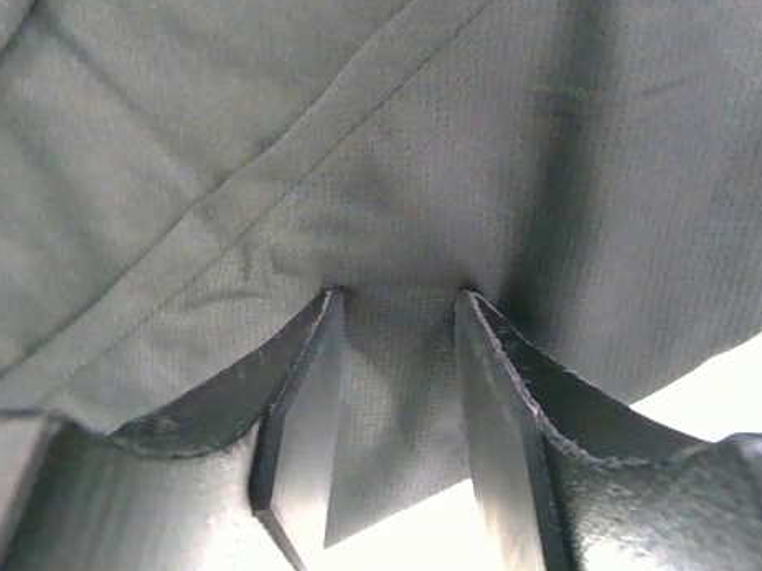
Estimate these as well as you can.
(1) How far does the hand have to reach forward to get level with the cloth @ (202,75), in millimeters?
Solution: ~22 millimeters.
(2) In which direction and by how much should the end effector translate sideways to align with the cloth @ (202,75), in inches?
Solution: Left 1.5 inches.
